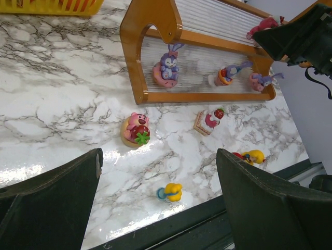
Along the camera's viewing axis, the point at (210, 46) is 34.6 cm out.
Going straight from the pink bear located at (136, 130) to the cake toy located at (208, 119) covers 17.9 cm.
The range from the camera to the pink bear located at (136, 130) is 34.8 cm.
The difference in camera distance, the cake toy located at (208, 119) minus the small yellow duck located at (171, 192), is 10.9 cm.
